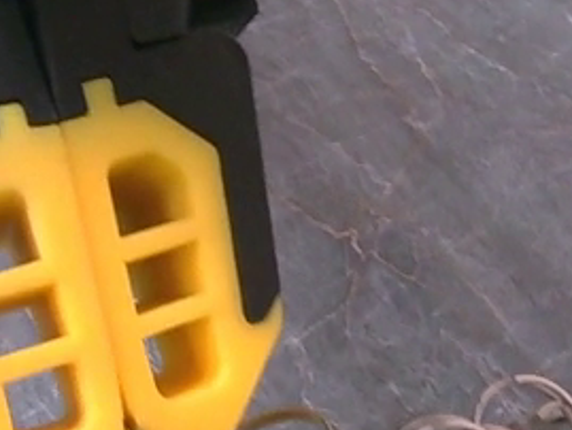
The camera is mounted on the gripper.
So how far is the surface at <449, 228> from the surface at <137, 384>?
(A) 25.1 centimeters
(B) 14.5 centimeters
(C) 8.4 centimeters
(A)
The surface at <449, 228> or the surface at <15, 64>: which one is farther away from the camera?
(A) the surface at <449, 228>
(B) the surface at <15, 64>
(A)
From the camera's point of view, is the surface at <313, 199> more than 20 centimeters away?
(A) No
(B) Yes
(B)
